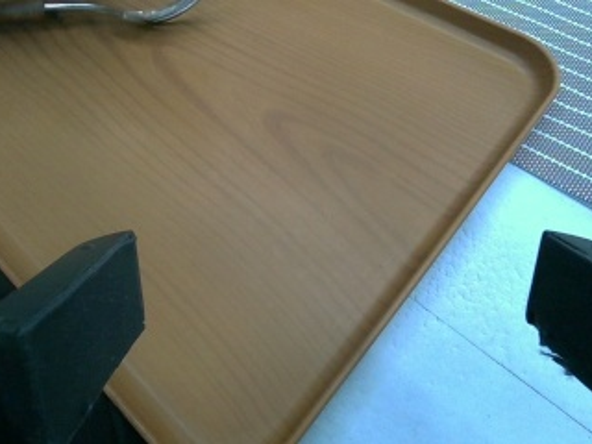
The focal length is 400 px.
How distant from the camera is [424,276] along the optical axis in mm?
177

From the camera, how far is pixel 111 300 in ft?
0.255

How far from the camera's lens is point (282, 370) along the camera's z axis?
0.159 meters

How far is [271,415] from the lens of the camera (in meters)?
0.152

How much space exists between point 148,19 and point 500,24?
0.697 ft

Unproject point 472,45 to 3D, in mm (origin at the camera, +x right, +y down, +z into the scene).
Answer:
(102, -102, 230)

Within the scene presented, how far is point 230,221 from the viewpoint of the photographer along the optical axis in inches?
7.52

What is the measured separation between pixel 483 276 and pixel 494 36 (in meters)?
0.142

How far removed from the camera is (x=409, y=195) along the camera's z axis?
191 millimetres

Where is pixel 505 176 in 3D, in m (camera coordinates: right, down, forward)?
(0.103, -0.022, 0.195)

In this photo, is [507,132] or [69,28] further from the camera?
[69,28]

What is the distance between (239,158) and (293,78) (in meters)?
0.060

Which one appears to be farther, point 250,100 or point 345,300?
point 250,100

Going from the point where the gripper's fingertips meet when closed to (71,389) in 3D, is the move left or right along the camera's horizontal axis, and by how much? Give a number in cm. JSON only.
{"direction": "left", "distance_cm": 4.6}

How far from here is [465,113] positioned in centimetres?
21.0

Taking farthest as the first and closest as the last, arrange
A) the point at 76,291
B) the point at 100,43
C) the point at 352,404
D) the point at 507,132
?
the point at 100,43 → the point at 507,132 → the point at 352,404 → the point at 76,291

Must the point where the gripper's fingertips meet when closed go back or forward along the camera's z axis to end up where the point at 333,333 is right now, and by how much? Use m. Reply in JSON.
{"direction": "forward", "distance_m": 0.052}

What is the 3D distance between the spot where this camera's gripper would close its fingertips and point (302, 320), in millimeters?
66

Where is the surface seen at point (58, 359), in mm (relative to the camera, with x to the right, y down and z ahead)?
(-37, 22, 63)

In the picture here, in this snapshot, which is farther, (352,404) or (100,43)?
(100,43)

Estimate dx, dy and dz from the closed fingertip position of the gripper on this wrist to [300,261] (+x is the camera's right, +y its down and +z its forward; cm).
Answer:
(-0.7, 1.1, 6.7)

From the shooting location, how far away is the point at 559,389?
0.506 ft

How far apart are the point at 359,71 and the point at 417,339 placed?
14.8 centimetres

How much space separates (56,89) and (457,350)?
25.8 centimetres

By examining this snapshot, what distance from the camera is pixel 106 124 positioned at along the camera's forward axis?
223 millimetres

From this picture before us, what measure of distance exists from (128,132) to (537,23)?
24.9 cm

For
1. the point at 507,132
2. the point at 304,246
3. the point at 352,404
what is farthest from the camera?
the point at 507,132
